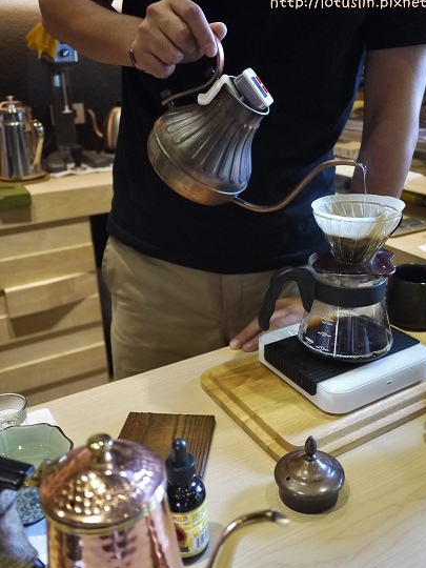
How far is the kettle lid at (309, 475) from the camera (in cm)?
47.9
